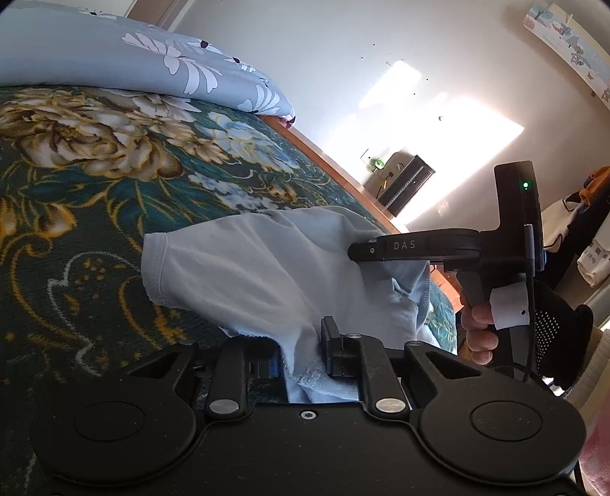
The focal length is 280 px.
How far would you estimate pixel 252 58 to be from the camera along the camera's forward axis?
184.2 cm

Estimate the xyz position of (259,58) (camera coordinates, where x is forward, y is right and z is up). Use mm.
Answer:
(1818, -392, 1533)

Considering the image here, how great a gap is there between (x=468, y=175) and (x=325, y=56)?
1.233 metres

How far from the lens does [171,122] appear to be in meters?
0.324

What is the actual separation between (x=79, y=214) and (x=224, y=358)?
0.479ft

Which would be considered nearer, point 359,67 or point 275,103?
point 275,103

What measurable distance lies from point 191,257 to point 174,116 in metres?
0.317

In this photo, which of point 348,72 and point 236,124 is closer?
point 236,124

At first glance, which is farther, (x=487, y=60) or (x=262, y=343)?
(x=487, y=60)

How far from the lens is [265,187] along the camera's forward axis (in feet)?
1.160

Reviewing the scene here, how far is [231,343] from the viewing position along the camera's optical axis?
94mm

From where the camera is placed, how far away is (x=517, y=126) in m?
1.237

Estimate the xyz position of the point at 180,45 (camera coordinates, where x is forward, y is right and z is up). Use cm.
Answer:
(51.5, -32.2, 52.4)

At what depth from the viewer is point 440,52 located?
1309 millimetres

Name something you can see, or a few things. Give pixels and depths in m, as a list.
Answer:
- teal floral blanket (76,213): 0.137 m
- pale blue-grey garment (259,267): 0.157 m

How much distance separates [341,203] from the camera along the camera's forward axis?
48.9 cm

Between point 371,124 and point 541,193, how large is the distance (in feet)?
3.787

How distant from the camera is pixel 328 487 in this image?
0.122 ft
